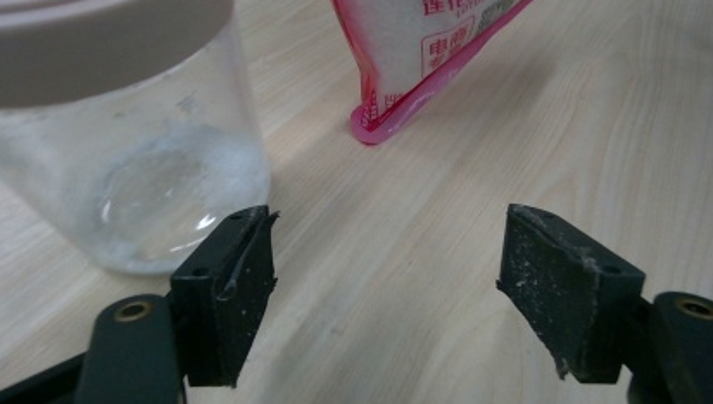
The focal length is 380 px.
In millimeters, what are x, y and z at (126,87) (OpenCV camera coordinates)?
(-48, -24, 78)

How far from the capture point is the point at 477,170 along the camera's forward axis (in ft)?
0.560

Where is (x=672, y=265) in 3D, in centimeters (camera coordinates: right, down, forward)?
(12.2, 2.4, 14.3)

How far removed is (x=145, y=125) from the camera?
8.9 cm

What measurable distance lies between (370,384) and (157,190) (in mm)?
87

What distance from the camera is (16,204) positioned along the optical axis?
0.154m

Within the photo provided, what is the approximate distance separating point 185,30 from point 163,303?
0.190 feet

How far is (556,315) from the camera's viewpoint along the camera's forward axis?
0.249 feet

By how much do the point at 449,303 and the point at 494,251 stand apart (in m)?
0.030

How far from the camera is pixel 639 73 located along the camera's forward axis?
0.220 meters

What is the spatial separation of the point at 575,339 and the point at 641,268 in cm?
9.8

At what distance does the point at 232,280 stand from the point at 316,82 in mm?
158

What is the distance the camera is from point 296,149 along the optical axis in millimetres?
176

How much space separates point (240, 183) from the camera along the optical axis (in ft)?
0.429

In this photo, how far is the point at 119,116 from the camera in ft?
0.274

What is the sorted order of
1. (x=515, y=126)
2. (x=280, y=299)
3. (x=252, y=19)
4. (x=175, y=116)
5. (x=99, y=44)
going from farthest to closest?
(x=252, y=19)
(x=515, y=126)
(x=280, y=299)
(x=175, y=116)
(x=99, y=44)

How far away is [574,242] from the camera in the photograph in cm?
7.4

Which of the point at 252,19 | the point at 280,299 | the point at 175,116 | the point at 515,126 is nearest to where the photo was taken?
the point at 175,116

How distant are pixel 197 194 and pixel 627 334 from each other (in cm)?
11.6

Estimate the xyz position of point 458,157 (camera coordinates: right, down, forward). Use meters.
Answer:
(0.048, -0.021, 0.175)

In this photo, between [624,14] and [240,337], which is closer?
[240,337]

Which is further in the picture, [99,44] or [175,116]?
[175,116]

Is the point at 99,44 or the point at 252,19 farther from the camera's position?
the point at 252,19
